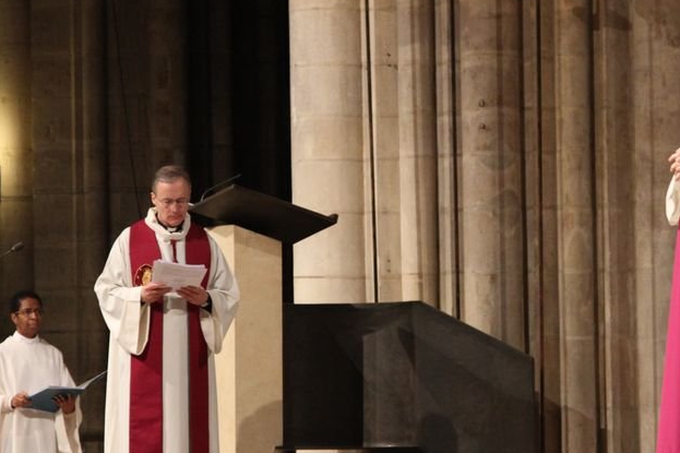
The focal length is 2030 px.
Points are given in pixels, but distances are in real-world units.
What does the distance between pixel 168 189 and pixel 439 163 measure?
11.0 feet

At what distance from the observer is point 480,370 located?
11108mm

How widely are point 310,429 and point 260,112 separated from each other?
8.92 metres

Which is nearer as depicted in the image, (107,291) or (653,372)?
(107,291)

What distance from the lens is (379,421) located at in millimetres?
11025

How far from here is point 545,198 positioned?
12670 millimetres

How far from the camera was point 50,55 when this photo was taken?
17632 millimetres

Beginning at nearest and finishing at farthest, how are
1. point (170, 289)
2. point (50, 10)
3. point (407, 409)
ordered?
point (170, 289) < point (407, 409) < point (50, 10)

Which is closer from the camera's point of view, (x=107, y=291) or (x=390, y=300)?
(x=107, y=291)

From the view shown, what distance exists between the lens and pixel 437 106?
1265cm

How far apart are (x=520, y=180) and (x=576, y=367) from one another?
1.22 meters

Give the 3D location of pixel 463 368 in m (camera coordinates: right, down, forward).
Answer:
(0.68, 0.78, 11.08)

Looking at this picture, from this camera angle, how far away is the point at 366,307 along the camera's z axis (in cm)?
1105

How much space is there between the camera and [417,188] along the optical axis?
1247cm

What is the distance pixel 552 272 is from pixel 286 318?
7.74ft

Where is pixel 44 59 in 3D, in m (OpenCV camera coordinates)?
(-2.55, -1.44, 17.63)

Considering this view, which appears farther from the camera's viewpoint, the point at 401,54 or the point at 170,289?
the point at 401,54

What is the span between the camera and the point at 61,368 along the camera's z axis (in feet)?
39.2

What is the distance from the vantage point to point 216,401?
9.67 meters

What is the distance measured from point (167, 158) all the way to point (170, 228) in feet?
27.8

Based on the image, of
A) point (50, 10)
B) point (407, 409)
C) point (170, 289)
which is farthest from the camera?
point (50, 10)

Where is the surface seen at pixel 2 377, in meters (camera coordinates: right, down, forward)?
(-1.98, 0.89, 11.98)

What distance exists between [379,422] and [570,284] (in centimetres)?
212
